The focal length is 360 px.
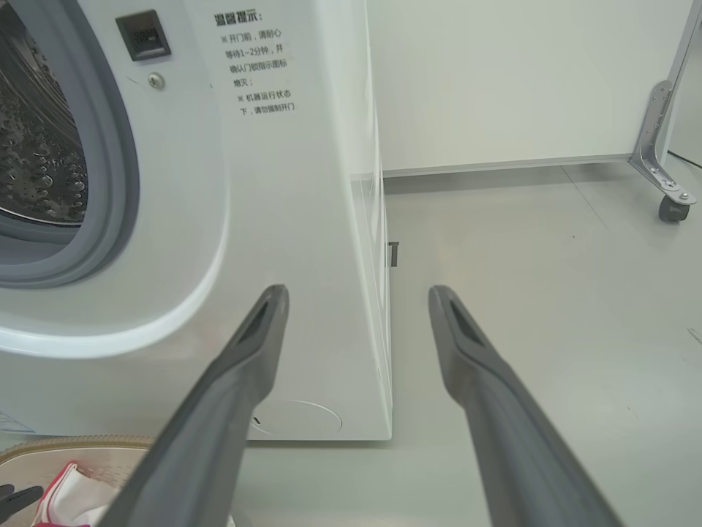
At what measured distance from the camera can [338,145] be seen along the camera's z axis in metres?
0.20

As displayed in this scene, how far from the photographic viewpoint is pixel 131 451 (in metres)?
0.34

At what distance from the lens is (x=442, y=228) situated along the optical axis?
2.571 feet

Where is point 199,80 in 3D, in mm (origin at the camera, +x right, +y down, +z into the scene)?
(-80, -96, 193)

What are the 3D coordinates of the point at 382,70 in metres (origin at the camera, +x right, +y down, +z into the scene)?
(0.059, -0.370, 0.714)

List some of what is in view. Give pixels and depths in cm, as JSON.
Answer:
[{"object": "washing machine", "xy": [286, 220], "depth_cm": 22.8}, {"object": "white wall panel", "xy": [521, 80], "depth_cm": 70.4}, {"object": "caster", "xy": [669, 208], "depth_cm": 69.0}, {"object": "grey rubber seal", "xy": [22, 253], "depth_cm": 29.8}]

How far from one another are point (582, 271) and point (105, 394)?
0.74 meters

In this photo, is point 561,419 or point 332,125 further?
point 561,419

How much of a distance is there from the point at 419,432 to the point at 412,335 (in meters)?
0.16

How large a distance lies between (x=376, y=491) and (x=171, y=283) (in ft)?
1.07

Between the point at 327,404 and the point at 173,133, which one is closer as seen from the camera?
the point at 173,133

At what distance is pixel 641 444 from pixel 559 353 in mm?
146

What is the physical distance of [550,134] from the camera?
76.6 cm

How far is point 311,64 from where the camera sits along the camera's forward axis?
0.17 meters

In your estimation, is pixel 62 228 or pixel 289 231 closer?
pixel 289 231

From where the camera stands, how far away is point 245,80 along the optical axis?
179 millimetres

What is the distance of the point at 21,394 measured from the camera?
38.0 centimetres

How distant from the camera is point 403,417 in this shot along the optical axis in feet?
1.53
